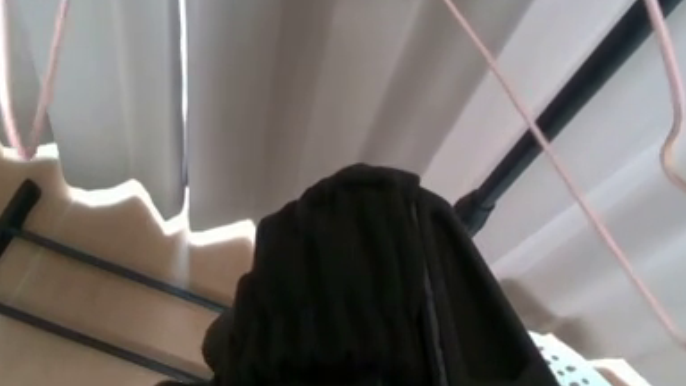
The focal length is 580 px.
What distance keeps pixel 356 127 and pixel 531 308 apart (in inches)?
23.54

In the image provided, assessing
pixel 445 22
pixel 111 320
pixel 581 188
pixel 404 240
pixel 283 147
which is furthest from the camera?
pixel 111 320

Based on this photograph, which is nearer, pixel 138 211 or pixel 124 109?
pixel 124 109

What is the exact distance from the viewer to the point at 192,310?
129.2cm

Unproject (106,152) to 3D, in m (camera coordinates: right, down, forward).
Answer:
(-0.503, -0.085, 1.251)

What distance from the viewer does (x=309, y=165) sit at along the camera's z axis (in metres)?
1.030

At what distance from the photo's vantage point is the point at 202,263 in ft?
4.441

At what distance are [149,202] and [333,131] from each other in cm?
64.0

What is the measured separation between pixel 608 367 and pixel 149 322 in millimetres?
1088

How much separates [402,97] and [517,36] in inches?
9.09

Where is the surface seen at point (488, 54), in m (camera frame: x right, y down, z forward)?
(0.174, -0.165, 0.707)

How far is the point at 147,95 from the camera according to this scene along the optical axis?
1028mm

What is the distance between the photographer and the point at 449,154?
2.873ft

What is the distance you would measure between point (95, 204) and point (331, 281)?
139.8cm

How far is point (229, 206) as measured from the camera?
50.79 inches

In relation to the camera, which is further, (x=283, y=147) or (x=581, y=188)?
(x=283, y=147)

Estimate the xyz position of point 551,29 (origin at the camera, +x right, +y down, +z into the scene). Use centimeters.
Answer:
(23.5, -18.4, 66.8)

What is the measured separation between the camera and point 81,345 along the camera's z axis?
1.204 m

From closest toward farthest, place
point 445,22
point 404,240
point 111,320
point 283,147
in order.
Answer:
point 404,240, point 445,22, point 283,147, point 111,320

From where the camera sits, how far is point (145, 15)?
863mm

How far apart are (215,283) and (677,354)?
1032 mm

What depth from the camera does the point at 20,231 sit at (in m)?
1.278

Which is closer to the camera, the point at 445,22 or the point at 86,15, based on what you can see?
the point at 445,22
